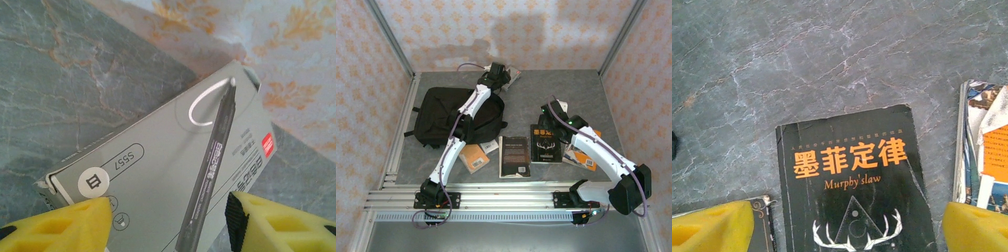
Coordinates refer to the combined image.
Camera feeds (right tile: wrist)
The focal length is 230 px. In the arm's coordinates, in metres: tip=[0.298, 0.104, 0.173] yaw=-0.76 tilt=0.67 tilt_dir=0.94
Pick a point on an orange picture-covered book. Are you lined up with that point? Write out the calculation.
Orange picture-covered book: at (1003, 157)
Going straight down, the gripper lands at: (863, 189)
Error right in the picture ≈ 0.142 m
Error up in the picture ≈ 0.032 m
Picture right, in the arm's axes = (cos(yaw), sin(yaw)) = (cos(-0.76), sin(-0.76)) = (0.725, -0.689)
Picture up, in the arm's axes = (-sin(yaw), cos(yaw)) = (0.689, 0.725)
Move = error right × picture right + error up × picture up = 0.142 × (0.725, -0.689) + 0.032 × (0.689, 0.725) = (0.125, -0.075) m
New position = tip + move = (0.298, 0.104) + (0.125, -0.075) = (0.423, 0.029) m
Length of the move = √(0.125² + (-0.075)²) = 0.146 m
Lined up (within 0.02 m)? 0.146 ≥ 0.02, so no
